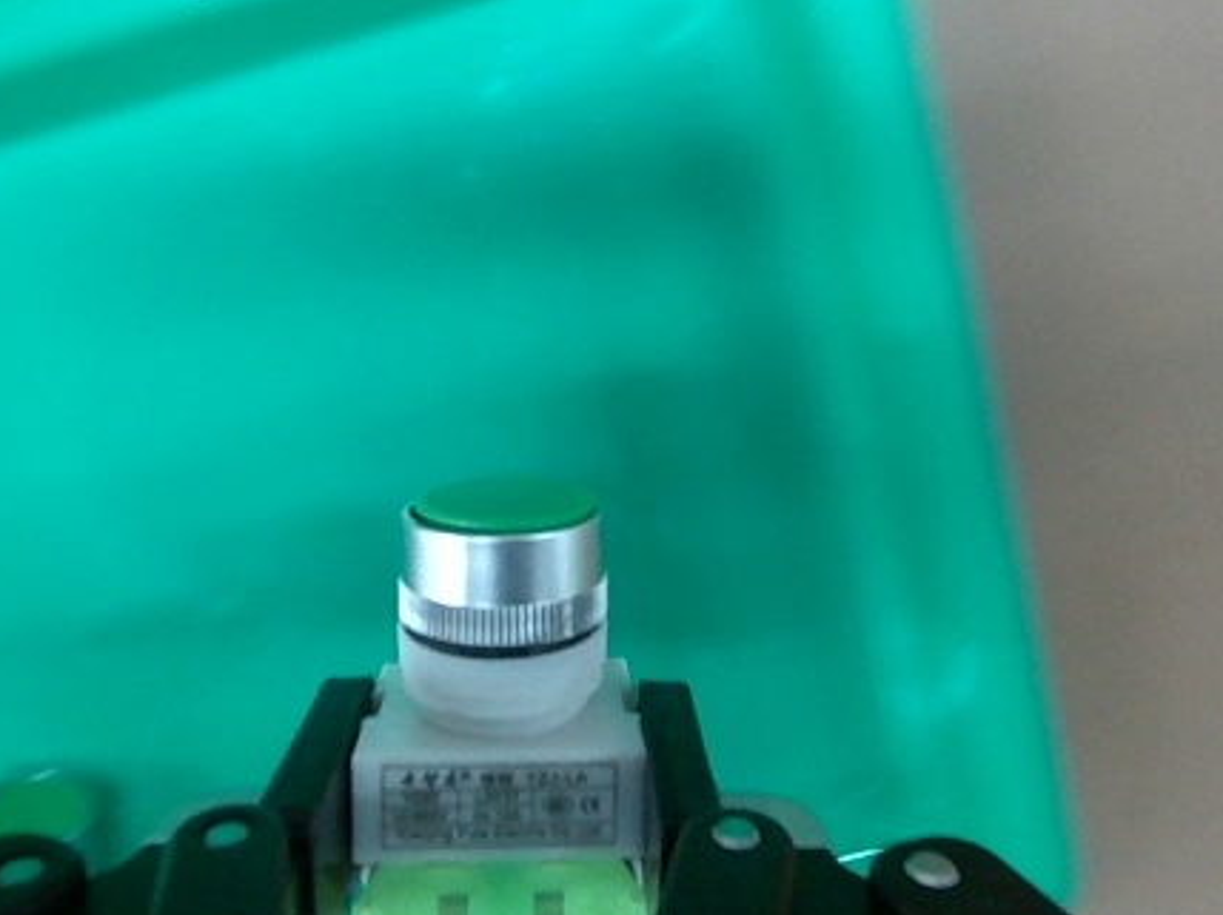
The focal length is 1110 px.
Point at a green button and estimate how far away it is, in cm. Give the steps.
Position in the image: (480, 505)
Edges: (417, 513), (593, 498)
Span in the image = √((593 - 417)² + (513 - 498)²) = 177 px
True span ≈ 2.6 cm
Depth = focal length · true span / span in the image = 1110 · 2.6 / 177 = 16.3 cm
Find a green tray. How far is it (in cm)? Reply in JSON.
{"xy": [86, 286], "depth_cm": 23.3}
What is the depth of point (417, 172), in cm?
22.8
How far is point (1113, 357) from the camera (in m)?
0.24
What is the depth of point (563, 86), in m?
0.22
